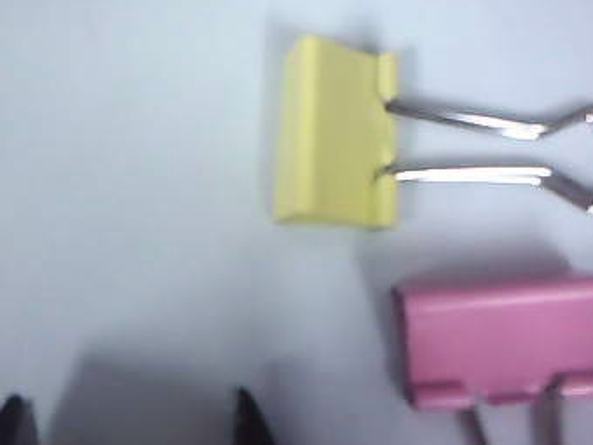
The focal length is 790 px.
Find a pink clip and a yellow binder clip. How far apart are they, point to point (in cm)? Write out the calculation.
Pink clip: at (499, 341), depth: about 9.3 cm
Yellow binder clip: at (340, 171), depth: about 10.0 cm
Gap across the image: about 2.6 cm
Depth gap = 10.0 - 9.3 = 0.7 cm
Distance = sqrt(gap across the image^2 + depth gap^2) = sqrt(2.6^2 + 0.7^2) = 2.7 cm
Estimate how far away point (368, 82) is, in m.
0.105
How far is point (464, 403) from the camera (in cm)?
9.3
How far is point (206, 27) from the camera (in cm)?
11.3
